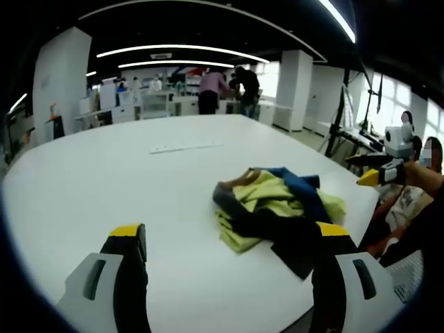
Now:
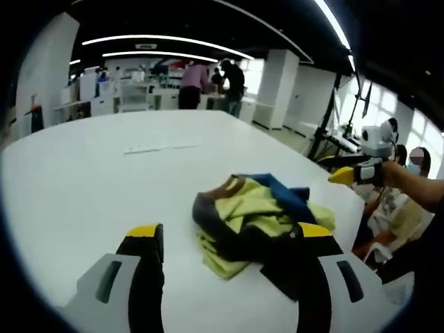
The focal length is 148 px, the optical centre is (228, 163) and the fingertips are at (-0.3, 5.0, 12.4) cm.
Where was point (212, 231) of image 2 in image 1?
[229, 211]
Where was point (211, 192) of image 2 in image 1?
[230, 182]
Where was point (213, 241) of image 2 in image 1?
[229, 218]
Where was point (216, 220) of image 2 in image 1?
[233, 201]
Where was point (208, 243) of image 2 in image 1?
[225, 221]
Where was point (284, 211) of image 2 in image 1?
[295, 197]
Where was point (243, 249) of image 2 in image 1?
[256, 228]
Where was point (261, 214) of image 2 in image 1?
[274, 199]
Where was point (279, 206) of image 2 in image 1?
[291, 192]
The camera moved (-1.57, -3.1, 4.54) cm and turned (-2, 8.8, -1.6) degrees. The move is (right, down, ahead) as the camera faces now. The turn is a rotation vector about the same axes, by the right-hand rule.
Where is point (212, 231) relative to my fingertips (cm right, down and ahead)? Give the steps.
In image 1: (229, 211)
Lens distortion: too large to triangulate
Estimated depth ≈ 20.1 cm
Right of the camera ≈ -2.3 cm
Down from the camera ≈ 10.0 cm
Offset = (right, down, depth) - fingertips = (-2.3, 10.0, 20.1) - (-0.3, 5.0, 12.4) = (-2.0, 5.0, 7.7) cm
If I closed now, would that point be between the fingertips? no
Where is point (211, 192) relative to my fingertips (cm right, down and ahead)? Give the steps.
In image 1: (230, 182)
Lens distortion: too large to triangulate
Estimated depth ≈ 31.9 cm
Right of the camera = (x - centre x) × depth / focal length = (211 - 228) × 31.9 / 148 = -3.7 cm
Down from the camera = (y - centre y) × depth / focal length = (192 - 163) × 31.9 / 148 = 6.3 cm
Offset = (right, down, depth) - fingertips = (-3.7, 6.3, 31.9) - (-0.3, 5.0, 12.4) = (-3.4, 1.3, 19.5) cm
If I closed now, would that point be between the fingertips? no
